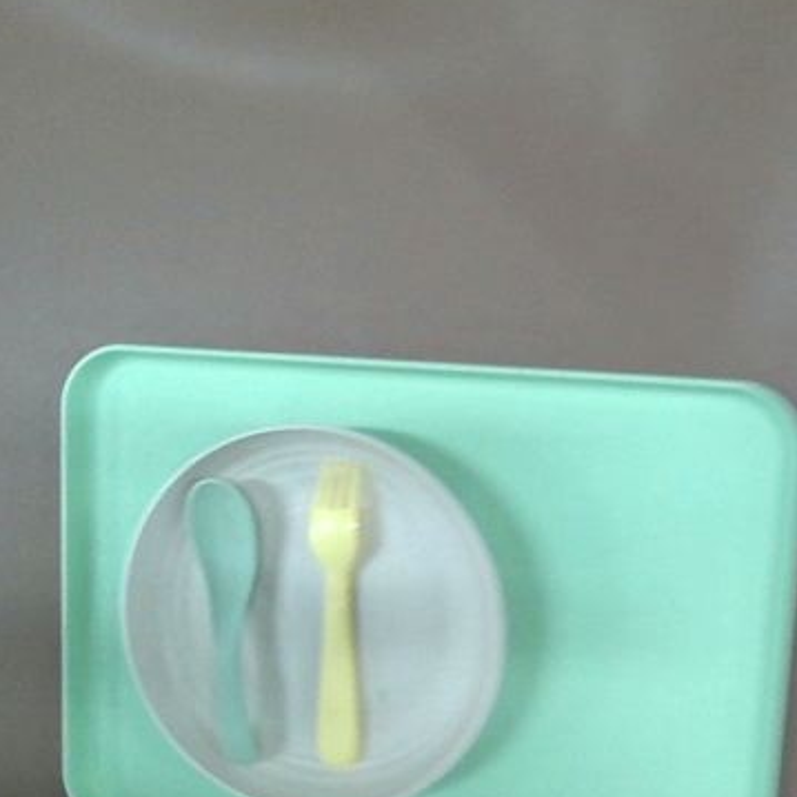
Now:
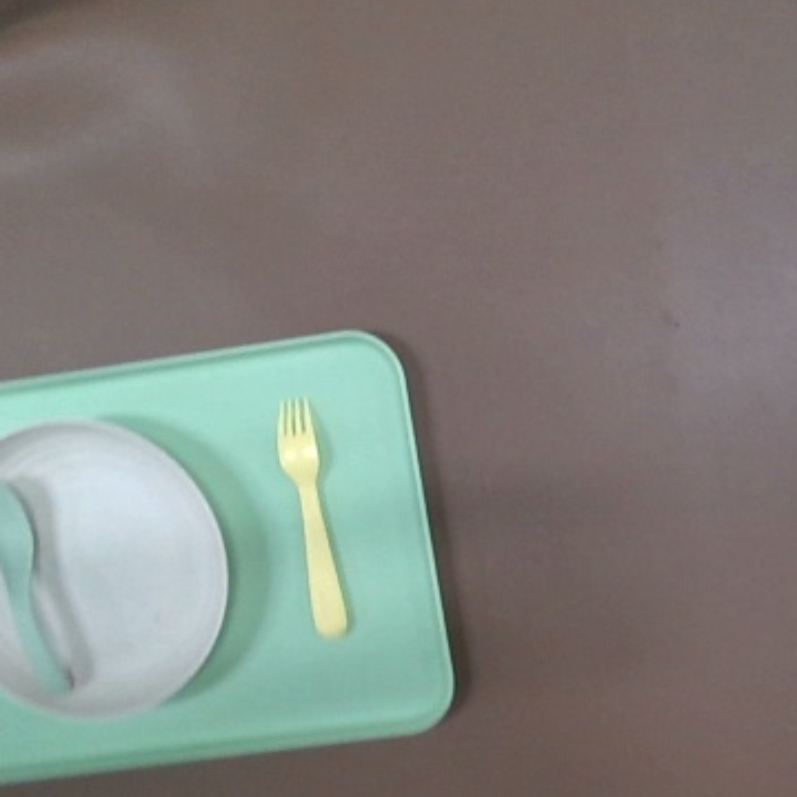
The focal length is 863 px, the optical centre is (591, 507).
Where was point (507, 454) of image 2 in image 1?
out of view
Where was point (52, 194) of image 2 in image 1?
[383, 126]
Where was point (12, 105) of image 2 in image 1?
[360, 3]
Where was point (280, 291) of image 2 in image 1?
[655, 311]
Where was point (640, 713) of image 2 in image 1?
out of view
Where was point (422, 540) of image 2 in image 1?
[765, 674]
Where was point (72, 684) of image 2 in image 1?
[257, 751]
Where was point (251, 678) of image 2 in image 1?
[494, 795]
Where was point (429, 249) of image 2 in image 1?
out of view
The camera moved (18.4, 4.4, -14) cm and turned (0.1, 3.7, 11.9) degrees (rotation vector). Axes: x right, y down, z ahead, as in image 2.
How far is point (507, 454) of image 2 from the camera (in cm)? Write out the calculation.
Match in image 1: out of view, so can't triangulate
Depth ≈ 55.8 cm
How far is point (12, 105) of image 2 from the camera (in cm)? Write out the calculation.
Match in image 1: (360, 3)
Lens distortion: too large to triangulate
Depth ≈ 54.1 cm
